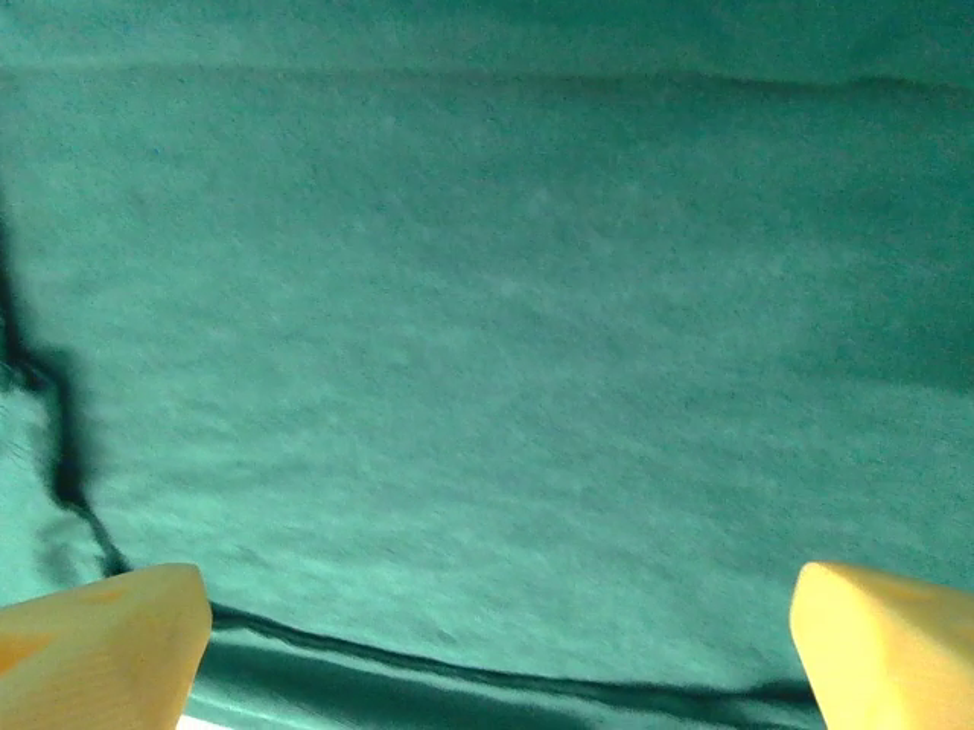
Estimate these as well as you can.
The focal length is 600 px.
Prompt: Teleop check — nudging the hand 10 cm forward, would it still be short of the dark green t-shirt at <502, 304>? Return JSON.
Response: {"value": false}

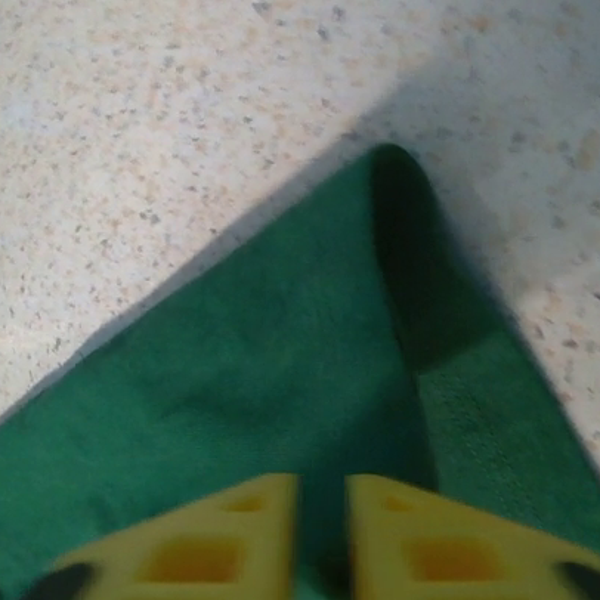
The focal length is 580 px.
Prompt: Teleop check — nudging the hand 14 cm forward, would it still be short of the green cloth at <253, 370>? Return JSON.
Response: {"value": false}

